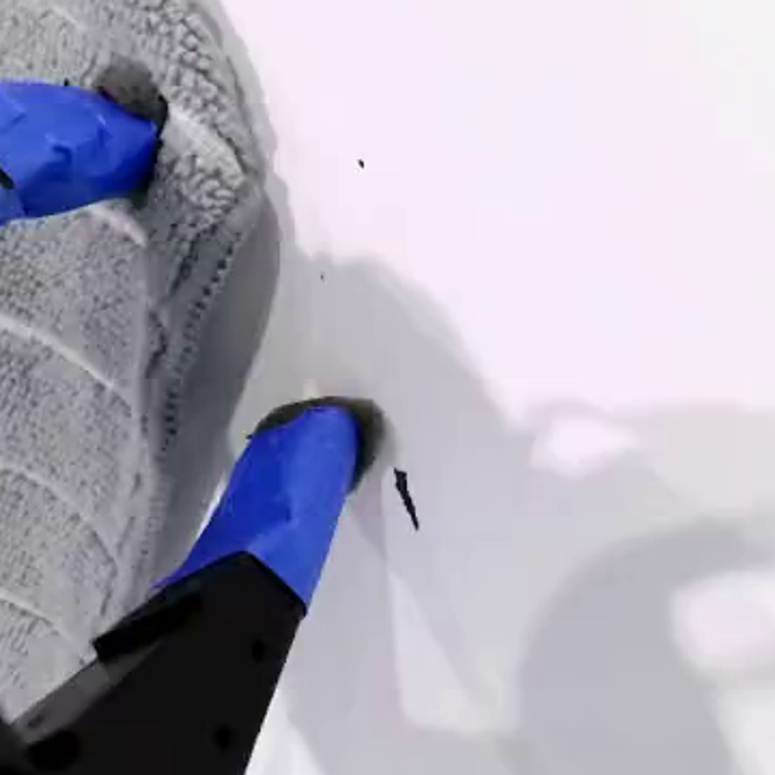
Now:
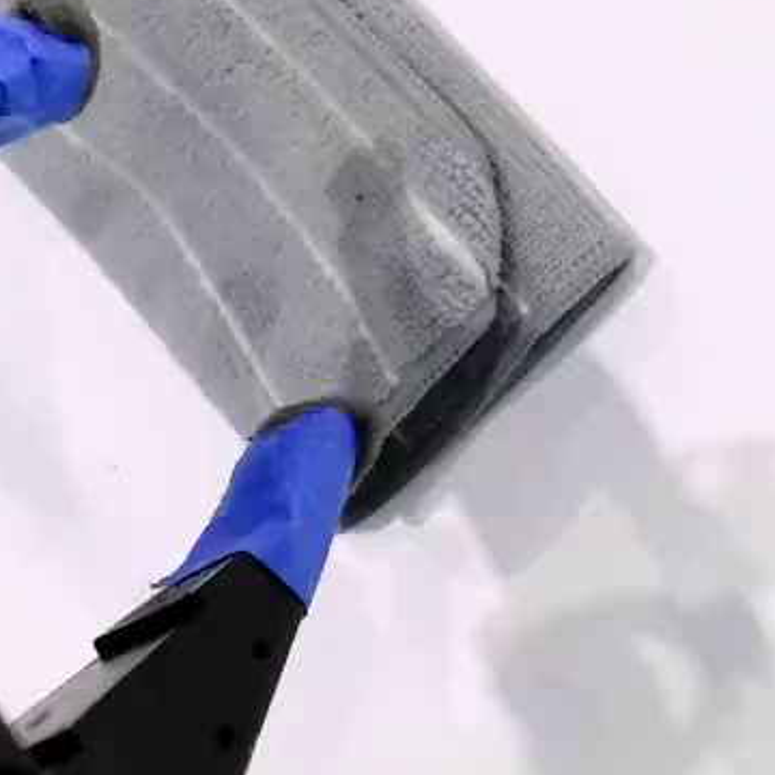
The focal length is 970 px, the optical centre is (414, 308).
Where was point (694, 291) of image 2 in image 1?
out of view
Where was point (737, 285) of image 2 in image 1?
out of view
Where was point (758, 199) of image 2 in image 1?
out of view
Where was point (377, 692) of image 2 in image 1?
out of view
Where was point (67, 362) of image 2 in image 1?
out of view
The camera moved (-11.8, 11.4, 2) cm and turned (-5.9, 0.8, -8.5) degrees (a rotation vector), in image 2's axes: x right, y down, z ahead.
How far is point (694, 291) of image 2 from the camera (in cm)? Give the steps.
In image 1: out of view, so can't triangulate
Depth by eye: about 17.7 cm
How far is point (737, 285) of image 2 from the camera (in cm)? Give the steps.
In image 1: out of view, so can't triangulate
Depth by eye: about 17.4 cm
